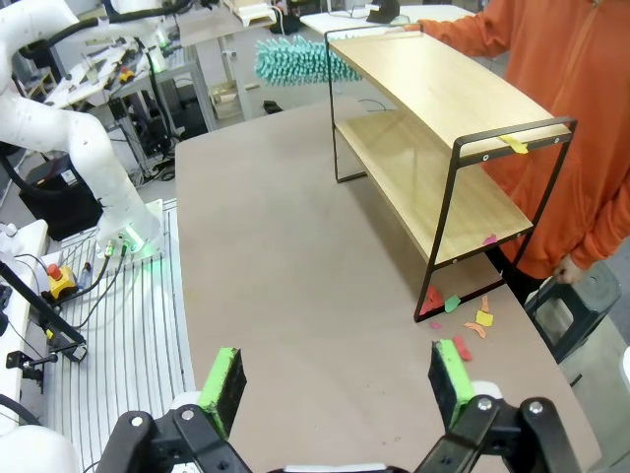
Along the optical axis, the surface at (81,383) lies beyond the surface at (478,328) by 18.1 centimeters.
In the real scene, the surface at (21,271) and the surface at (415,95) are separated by 117.6 centimeters, point to point.
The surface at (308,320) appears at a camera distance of 61.7 centimeters.
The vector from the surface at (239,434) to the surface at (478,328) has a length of 42.1 centimeters.
